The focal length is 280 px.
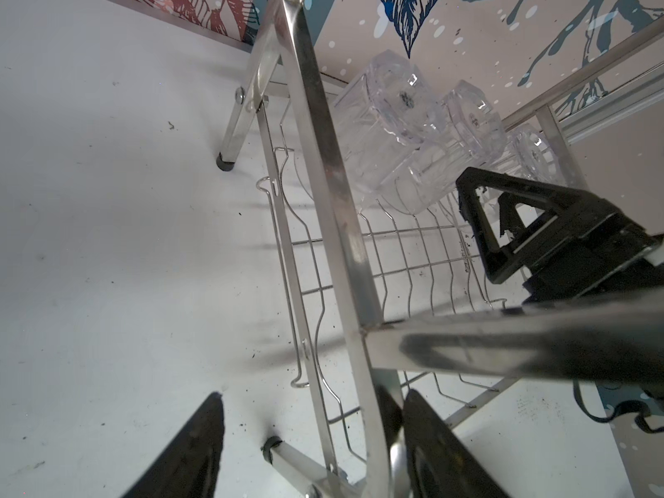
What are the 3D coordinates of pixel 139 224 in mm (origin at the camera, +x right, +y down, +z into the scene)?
(-146, -17, 201)

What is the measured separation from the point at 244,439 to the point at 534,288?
0.217m

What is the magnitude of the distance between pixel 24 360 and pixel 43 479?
0.202ft

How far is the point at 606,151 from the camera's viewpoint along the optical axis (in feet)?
1.915

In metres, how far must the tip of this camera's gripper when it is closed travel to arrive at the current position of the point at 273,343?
0.148

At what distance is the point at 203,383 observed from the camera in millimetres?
198

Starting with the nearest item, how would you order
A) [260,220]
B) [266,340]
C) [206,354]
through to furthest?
[206,354], [266,340], [260,220]

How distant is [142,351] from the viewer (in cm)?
18.2

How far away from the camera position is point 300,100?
0.129 meters

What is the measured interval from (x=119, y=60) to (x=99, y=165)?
0.097 metres

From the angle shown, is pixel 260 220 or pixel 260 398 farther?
pixel 260 220

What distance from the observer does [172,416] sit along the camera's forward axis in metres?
0.183

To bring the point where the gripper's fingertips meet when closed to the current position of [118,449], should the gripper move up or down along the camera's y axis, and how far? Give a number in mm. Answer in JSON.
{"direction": "down", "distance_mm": 66}

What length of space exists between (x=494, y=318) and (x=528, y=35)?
52.0 centimetres

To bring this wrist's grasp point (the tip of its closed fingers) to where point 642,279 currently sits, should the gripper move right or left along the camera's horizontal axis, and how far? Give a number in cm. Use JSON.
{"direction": "right", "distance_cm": 17.2}

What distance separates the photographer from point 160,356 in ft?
0.615

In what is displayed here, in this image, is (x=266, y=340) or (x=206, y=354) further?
(x=266, y=340)

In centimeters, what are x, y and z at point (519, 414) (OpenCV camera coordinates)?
(24.4, 20.3, 39.2)

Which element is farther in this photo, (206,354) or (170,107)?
(170,107)

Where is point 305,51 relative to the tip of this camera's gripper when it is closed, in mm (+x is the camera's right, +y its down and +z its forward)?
(-5, -141, 42)

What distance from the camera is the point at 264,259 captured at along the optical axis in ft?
0.820

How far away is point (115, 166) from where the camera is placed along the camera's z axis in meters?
0.201

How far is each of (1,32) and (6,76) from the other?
3.5cm

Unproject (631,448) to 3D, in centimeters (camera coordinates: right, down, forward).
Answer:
(53.2, 33.3, 55.2)

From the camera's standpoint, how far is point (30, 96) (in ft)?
0.598

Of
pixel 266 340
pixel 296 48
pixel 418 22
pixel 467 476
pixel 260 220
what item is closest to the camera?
pixel 467 476

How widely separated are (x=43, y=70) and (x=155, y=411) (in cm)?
24.7
